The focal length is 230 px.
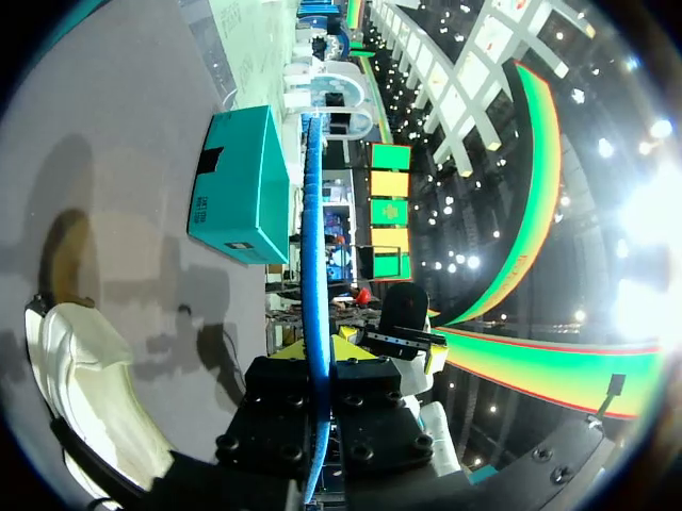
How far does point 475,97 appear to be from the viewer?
11.468ft

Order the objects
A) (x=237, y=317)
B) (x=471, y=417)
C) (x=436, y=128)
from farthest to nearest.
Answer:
(x=436, y=128)
(x=471, y=417)
(x=237, y=317)

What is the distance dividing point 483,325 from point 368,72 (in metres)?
9.076

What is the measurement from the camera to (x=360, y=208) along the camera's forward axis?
7.055 metres

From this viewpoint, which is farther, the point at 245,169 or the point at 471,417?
the point at 471,417

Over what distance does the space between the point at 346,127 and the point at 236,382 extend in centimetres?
642.6

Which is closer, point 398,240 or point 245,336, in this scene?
point 245,336

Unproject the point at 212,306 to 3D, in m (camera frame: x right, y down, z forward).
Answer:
(-0.267, 0.112, 0.437)

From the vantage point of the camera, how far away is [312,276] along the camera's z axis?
0.218 feet

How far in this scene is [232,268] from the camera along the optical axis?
57.8cm

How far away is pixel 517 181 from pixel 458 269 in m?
2.828

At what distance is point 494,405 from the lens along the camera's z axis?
3.366m

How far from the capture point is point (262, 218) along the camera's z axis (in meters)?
0.728

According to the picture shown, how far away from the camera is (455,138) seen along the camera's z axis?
15.491 feet

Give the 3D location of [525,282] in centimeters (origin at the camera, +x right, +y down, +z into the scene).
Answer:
(414.7, 59.8, 353.0)

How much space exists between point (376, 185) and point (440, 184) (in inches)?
82.70

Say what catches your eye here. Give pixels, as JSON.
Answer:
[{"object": "insole", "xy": [311, 234]}, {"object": "white shoe", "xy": [90, 372]}]

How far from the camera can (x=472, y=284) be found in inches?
188.09
